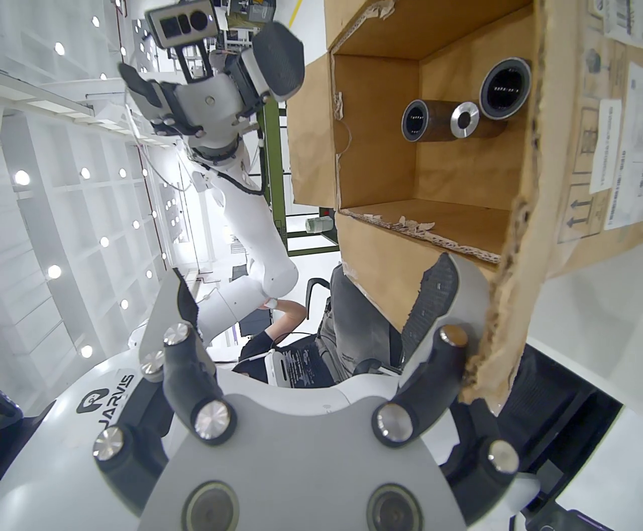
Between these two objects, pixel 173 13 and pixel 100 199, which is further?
pixel 100 199

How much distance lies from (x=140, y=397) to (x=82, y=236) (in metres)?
6.53

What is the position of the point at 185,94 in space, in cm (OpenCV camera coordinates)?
(-11.6, -14.8, 21.2)

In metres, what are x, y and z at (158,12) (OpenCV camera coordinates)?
(-0.145, -0.232, 0.206)

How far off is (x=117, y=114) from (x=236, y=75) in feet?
22.43

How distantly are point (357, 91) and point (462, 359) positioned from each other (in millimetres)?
401

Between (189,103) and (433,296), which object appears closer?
(433,296)

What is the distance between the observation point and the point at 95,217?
16.535 ft

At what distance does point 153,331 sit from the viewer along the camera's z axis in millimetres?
87

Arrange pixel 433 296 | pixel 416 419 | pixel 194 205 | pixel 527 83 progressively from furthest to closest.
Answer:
pixel 194 205 > pixel 527 83 > pixel 433 296 > pixel 416 419

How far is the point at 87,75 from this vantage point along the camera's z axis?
177.39 inches

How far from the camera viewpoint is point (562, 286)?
23.9cm

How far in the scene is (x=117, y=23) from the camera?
490.3 centimetres

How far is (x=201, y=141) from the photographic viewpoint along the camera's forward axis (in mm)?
250

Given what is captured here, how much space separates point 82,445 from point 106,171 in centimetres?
728.7

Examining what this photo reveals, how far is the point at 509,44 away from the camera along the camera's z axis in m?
0.23

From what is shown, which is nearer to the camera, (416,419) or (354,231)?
(416,419)

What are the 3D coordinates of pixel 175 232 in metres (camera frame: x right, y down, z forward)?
(-4.018, -0.684, 7.010)

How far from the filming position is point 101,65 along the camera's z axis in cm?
482.3

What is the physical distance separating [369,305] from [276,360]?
0.40 metres

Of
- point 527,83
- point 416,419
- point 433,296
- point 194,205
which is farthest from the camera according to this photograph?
point 194,205

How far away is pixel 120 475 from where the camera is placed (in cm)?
5.2

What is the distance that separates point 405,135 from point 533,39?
161 mm
